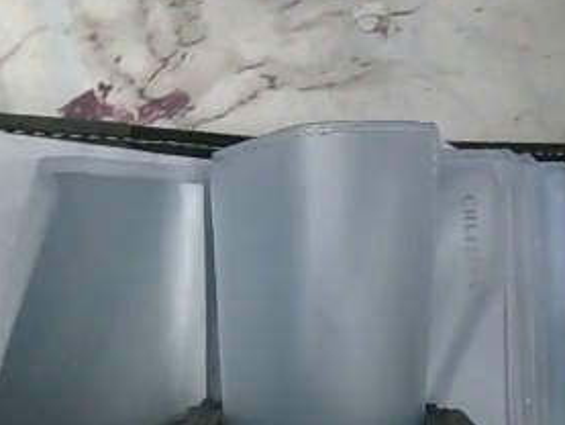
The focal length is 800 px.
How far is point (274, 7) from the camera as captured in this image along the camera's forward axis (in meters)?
0.17

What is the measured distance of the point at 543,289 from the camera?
0.527ft

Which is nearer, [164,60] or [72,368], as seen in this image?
[72,368]

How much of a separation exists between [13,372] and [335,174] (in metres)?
0.06

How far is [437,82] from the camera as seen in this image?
173 mm

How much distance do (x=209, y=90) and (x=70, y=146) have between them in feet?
0.12

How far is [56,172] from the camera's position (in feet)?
0.45

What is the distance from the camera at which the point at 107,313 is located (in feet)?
0.46

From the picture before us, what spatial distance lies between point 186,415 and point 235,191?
0.131 feet

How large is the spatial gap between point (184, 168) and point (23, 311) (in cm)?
3.8

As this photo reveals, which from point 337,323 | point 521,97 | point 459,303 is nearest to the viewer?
point 337,323

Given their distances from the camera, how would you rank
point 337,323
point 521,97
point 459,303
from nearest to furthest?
point 337,323
point 459,303
point 521,97

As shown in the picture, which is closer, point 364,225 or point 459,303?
point 364,225

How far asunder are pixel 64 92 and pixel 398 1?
7.1 centimetres

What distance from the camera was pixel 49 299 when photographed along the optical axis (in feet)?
0.44

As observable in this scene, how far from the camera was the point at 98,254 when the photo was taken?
5.46 inches

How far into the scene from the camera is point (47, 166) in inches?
5.31

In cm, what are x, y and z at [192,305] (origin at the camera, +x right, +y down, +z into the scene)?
(-1.6, 1.7, 14.7)

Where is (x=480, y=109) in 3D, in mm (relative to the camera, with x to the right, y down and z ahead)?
(43, -22, 173)

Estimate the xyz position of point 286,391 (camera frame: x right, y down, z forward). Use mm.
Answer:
(1, 29, 130)

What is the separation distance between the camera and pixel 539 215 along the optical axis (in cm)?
16.5

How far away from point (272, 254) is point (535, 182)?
0.215 ft

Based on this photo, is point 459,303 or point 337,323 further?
point 459,303
